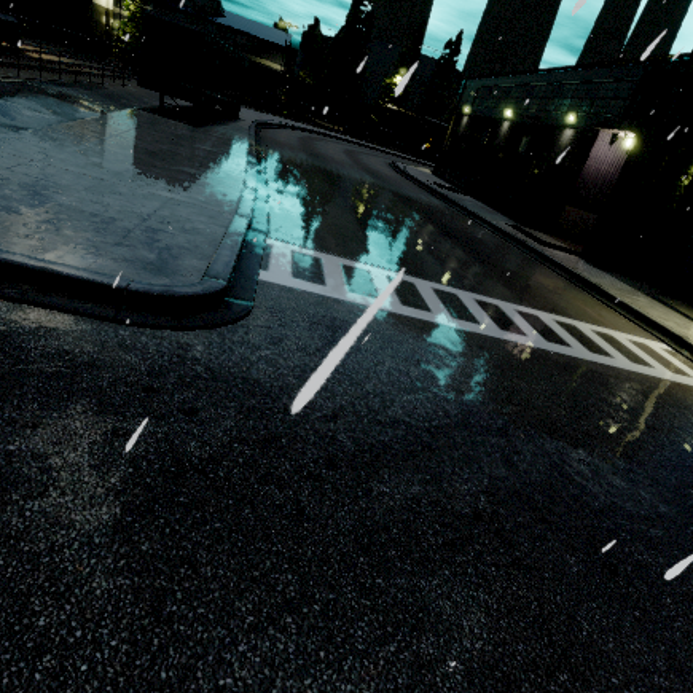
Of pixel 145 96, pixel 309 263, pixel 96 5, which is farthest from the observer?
pixel 96 5

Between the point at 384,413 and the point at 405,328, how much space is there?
3052mm

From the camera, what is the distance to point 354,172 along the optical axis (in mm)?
30468

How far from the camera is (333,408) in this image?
18.1ft

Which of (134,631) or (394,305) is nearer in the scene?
(134,631)

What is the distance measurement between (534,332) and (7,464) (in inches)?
377

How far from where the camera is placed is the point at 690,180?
801 inches

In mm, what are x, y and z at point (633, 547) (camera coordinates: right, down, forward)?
(2781, 1947, 4659)

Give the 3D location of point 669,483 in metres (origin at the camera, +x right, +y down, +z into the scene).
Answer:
(4.05, 1.72, 6.09)

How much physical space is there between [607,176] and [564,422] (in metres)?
22.4

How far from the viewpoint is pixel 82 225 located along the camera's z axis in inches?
308

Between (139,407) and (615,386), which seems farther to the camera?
(615,386)

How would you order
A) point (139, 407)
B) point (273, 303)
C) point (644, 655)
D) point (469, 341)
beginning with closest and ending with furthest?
point (644, 655), point (139, 407), point (273, 303), point (469, 341)

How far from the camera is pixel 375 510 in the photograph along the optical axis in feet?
13.7

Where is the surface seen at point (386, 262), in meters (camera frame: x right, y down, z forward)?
(0.98, -1.97, 12.52)

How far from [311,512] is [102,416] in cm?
196

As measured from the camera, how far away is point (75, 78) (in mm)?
27230

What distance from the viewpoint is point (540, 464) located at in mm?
5640

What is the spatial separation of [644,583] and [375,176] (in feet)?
102

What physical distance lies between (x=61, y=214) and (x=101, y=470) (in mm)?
5668

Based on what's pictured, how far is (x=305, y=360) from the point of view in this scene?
6402 millimetres

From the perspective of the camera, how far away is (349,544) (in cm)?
373

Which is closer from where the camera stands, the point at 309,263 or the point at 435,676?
the point at 435,676
